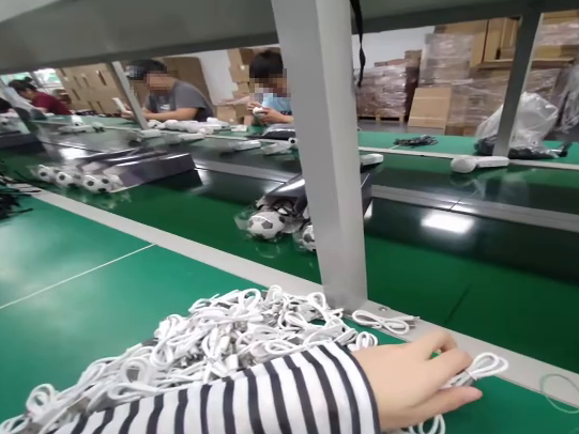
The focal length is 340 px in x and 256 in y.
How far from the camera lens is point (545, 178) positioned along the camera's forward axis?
878 mm

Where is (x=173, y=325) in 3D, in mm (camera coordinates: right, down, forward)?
(-107, 139, 347)

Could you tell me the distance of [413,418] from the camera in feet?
0.703

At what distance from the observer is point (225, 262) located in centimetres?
55.5

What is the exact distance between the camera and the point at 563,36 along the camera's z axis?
3.597 meters

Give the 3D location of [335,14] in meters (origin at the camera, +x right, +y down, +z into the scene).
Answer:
(0.032, -0.180, 0.227)

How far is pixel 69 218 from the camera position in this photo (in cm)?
88.5

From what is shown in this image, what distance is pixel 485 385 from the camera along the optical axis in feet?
0.910

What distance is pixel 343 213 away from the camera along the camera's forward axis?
1.009 ft

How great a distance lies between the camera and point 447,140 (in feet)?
3.961

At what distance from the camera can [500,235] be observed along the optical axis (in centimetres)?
93.4

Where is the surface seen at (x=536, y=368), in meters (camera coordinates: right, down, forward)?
(0.236, 0.194, 0.281)
